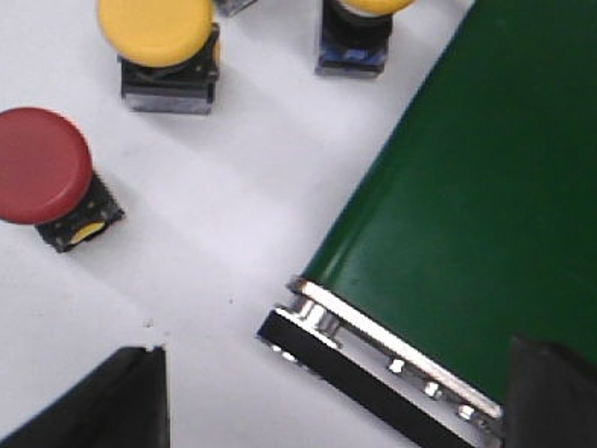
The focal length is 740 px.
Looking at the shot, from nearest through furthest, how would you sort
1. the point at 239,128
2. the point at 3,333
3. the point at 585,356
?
the point at 585,356 → the point at 3,333 → the point at 239,128

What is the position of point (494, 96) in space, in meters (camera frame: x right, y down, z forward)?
(0.070, -0.046, 0.263)

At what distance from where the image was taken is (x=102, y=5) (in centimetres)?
25.3

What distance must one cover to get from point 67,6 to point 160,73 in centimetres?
7.9

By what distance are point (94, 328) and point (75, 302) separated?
13mm

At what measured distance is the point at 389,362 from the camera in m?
0.256

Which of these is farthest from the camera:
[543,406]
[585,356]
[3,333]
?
[3,333]

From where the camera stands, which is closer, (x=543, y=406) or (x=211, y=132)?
(x=543, y=406)

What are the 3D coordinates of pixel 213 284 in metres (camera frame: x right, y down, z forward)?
(-0.036, 0.026, 0.315)

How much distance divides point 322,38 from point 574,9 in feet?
0.331

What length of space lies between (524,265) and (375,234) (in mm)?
53

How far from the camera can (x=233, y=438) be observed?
30.6cm

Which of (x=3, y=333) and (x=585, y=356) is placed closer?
(x=585, y=356)

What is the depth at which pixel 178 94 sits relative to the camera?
0.300 m

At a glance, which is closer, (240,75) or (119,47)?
(119,47)

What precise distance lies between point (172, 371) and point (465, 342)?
0.125 m

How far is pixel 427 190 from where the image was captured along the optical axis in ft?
0.839

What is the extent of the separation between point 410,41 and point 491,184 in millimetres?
109

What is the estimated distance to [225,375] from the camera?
309 millimetres

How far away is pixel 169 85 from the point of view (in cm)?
29.4

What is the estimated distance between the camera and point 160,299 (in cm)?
31.2

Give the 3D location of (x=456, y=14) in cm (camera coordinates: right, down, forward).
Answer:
(7.3, -9.7, 34.3)

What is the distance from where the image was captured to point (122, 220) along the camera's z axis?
0.316 meters
